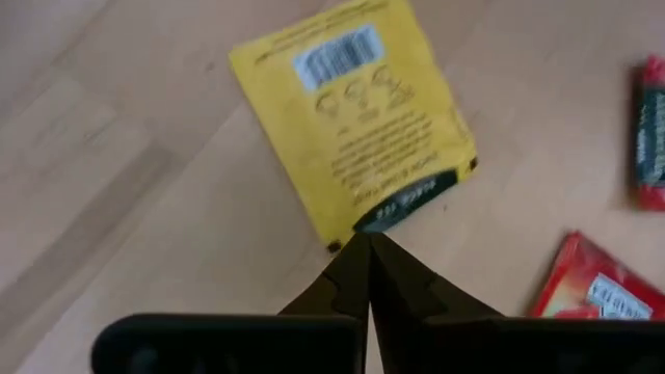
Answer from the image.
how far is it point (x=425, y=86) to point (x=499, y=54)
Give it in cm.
The distance is about 3.7 centimetres.

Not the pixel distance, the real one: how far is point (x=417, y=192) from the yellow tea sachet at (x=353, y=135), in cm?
Somewhere around 3.0 centimetres.

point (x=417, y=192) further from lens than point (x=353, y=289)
yes

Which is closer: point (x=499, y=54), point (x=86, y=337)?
Point (x=86, y=337) is in front.

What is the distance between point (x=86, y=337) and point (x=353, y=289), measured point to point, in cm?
Straight line: 8.6 centimetres.

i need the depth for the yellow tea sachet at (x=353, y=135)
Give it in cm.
That's 11.2 centimetres.

